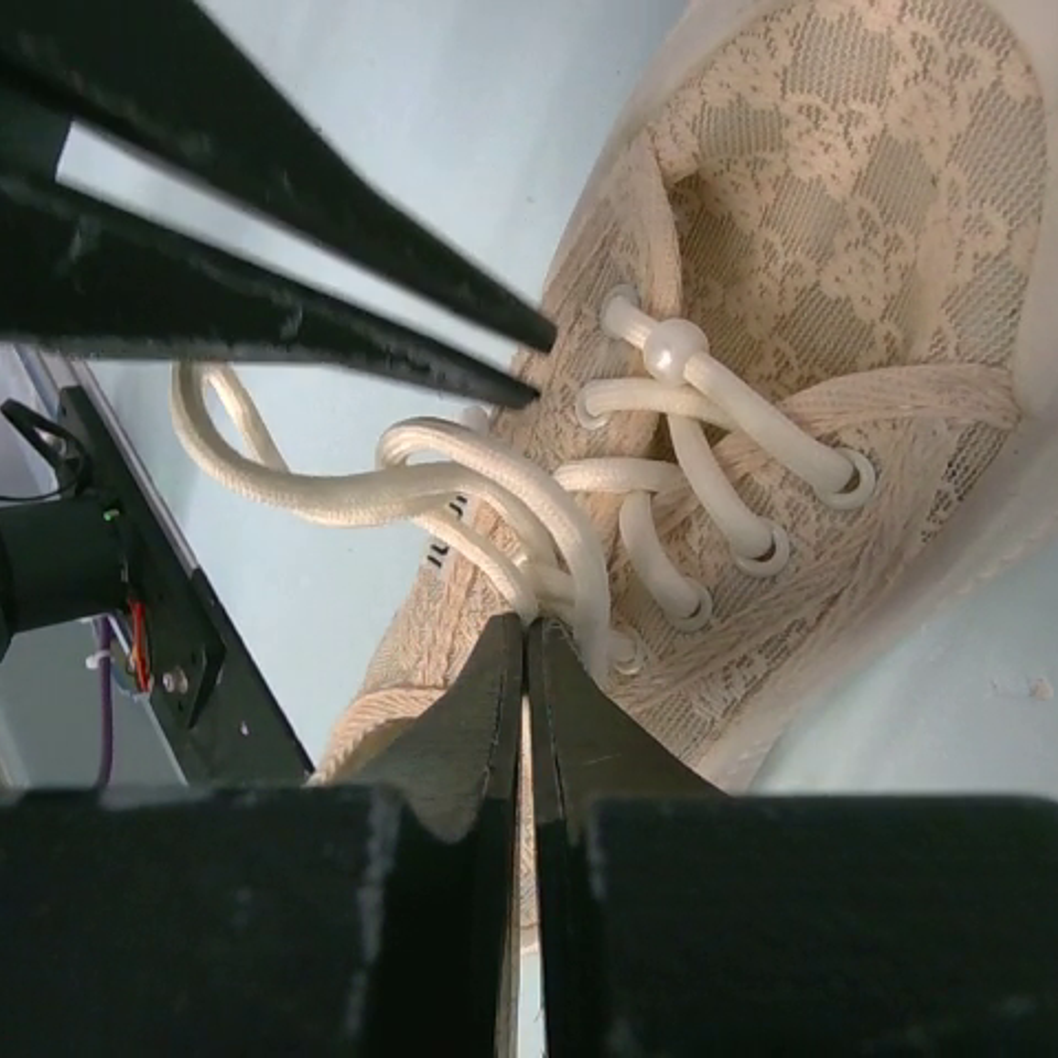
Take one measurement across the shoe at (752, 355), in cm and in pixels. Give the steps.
Actual size ≈ 8.9 cm
Edges: (606, 149), (929, 606)
Size in pixels = √((929 − 606)² + (606 − 149)²) = 560 px
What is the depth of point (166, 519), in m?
0.42
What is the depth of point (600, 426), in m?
0.14
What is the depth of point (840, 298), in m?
0.13
